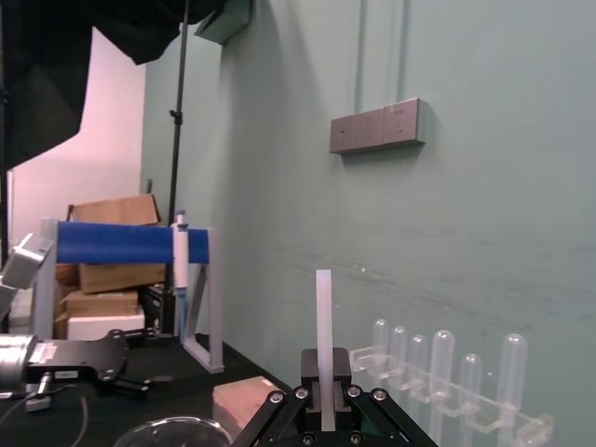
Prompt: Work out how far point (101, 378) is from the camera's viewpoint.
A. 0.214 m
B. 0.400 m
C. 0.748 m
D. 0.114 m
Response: B

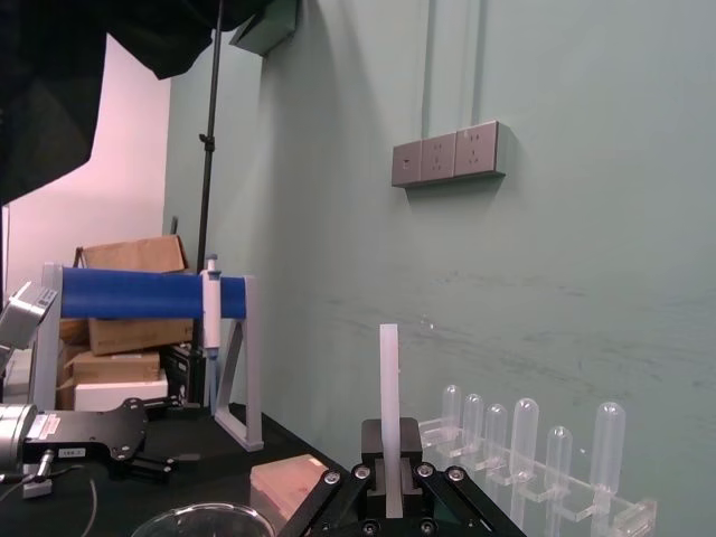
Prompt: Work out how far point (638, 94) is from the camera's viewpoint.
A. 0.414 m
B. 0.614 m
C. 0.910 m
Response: B

